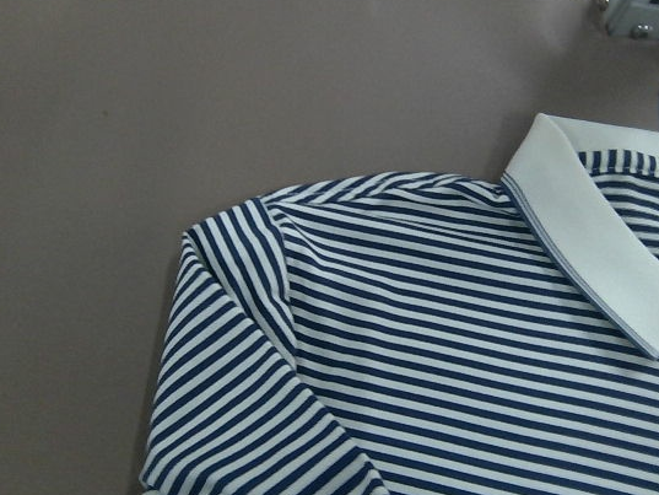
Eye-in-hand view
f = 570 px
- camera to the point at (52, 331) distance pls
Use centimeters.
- 23.4 cm
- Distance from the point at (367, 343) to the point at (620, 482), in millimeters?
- 110 mm
